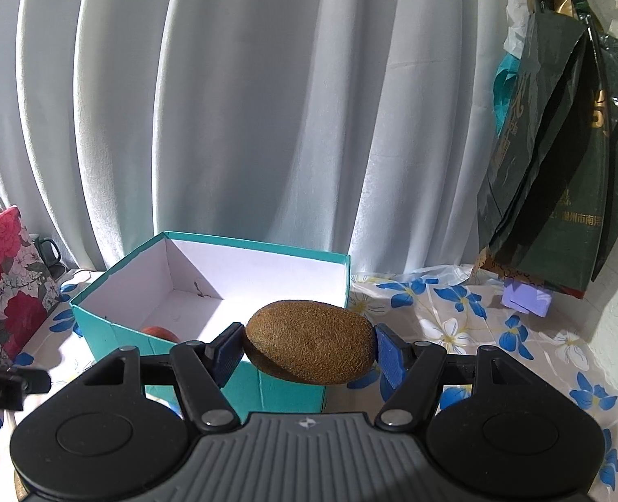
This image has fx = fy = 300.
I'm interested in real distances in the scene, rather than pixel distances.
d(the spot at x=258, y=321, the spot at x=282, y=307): 13 millimeters
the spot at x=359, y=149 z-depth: 462 millimeters
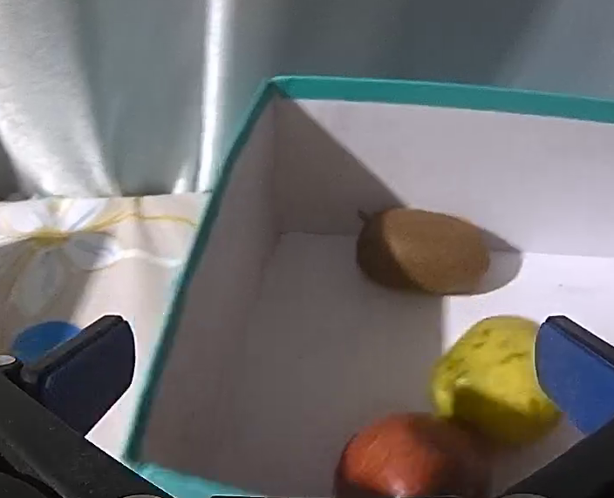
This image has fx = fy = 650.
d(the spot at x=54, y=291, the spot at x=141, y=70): 137 millimeters
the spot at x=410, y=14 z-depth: 354 millimeters
